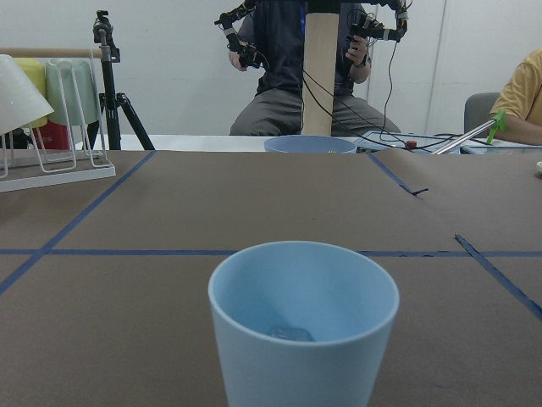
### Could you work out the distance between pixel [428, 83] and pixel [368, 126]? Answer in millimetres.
1312 mm.

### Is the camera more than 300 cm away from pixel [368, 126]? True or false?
False.

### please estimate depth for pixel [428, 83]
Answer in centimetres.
254.6 cm.

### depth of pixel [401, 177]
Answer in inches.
23.6 in.

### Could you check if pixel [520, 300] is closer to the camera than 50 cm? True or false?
True.

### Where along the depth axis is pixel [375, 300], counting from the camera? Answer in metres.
0.175 m.

